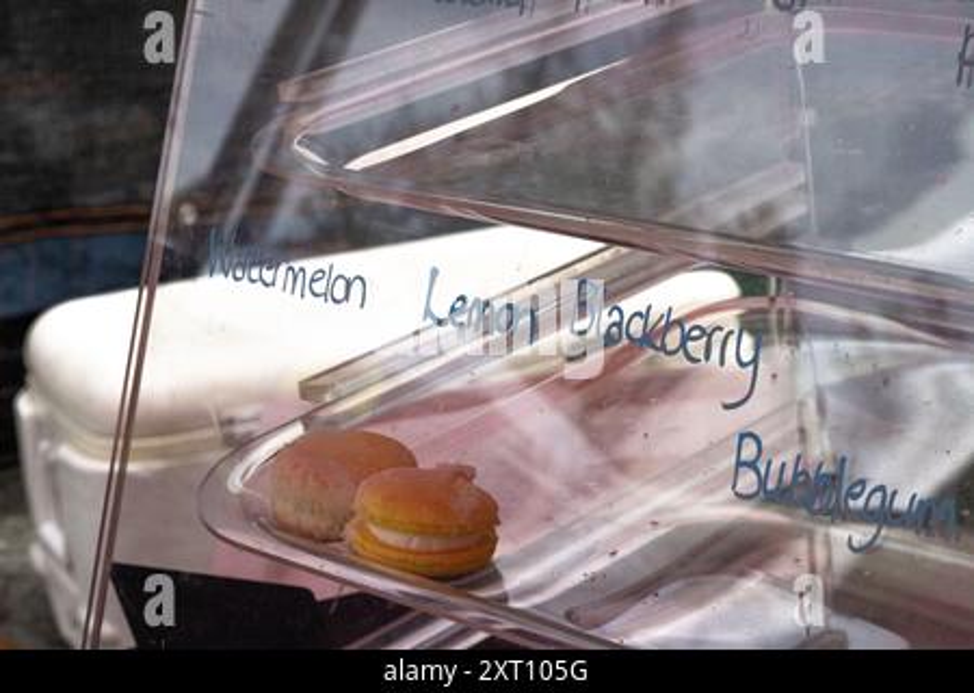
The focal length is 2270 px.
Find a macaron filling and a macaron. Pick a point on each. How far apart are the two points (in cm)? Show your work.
Macaron filling: at (423, 540), depth ≈ 75.5 cm
Macaron: at (425, 520), depth ≈ 75.5 cm
Gap across the image ≈ 0.6 cm
Depth gap = 75.5 - 75.5 = 0.0 cm
Total distance = sqrt(gap across the image^2 + depth gap^2) = sqrt(0.6^2 + 0.0^2) = 0.6 cm
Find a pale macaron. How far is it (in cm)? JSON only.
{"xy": [327, 479], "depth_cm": 78.4}
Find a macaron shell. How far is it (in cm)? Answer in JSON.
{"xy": [420, 559], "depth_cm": 75.4}
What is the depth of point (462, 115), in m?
0.796
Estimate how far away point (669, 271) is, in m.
0.759
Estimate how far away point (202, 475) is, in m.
0.843
